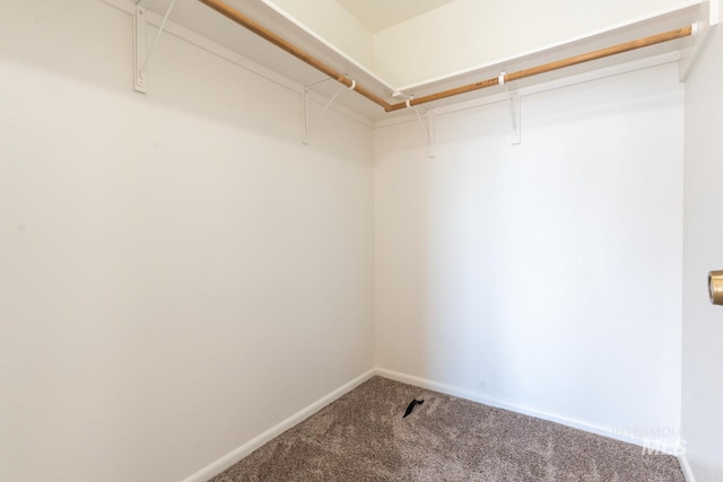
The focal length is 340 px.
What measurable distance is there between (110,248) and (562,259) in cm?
232

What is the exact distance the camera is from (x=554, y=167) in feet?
6.74

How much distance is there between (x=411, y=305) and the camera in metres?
2.66

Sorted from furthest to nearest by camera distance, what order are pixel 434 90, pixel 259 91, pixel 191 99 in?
1. pixel 434 90
2. pixel 259 91
3. pixel 191 99

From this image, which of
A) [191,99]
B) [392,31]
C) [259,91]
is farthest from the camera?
[392,31]

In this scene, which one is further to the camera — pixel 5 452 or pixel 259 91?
pixel 259 91

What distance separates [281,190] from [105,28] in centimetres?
101

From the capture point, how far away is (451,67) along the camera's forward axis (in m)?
2.41

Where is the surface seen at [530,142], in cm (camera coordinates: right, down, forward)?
(106, -62, 213)

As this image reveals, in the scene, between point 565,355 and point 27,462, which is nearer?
point 27,462

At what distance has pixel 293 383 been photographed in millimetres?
2086

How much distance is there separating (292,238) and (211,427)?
3.47ft

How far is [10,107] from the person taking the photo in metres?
1.09

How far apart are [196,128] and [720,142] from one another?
210 centimetres

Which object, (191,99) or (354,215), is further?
(354,215)

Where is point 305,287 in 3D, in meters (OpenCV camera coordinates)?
(-0.36, 0.30, 2.16)

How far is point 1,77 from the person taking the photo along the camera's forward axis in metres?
1.07

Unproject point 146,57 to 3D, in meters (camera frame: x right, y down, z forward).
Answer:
(-0.88, -0.76, 1.39)

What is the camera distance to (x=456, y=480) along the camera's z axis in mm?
1635

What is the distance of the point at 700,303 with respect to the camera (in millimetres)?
1429

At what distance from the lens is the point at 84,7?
1.24 m

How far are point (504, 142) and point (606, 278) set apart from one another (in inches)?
40.0

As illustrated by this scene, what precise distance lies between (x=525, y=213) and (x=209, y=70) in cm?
197
